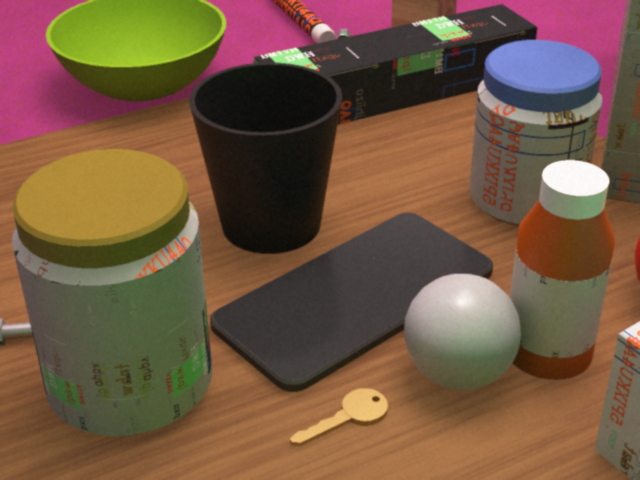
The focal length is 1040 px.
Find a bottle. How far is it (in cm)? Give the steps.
Position in the image: (562, 271)
Opposite edges: (541, 377), (579, 161)
Size in pixels = √((579 − 541)² + (377 − 161)²) = 219 px
Actual size ≈ 11.2 cm
Distance = focal length × actual size ÷ size in pixels = 1040 × 11.2 ÷ 219 = 53.2 cm
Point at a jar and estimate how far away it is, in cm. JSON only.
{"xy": [114, 290], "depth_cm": 43.9}
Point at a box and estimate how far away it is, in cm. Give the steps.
Position in the image: (410, 60)
Opposite edges: (392, 27), (409, 106)
Size in pixels = √((409 − 392)² + (106 − 27)²) = 81 px
Actual size ≈ 6.1 cm
Distance = focal length × actual size ÷ size in pixels = 1040 × 6.1 ÷ 81 = 78.3 cm
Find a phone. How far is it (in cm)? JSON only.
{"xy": [342, 300], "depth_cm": 56.4}
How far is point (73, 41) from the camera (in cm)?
78.7
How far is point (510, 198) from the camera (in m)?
0.617
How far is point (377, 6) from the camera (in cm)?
90.2
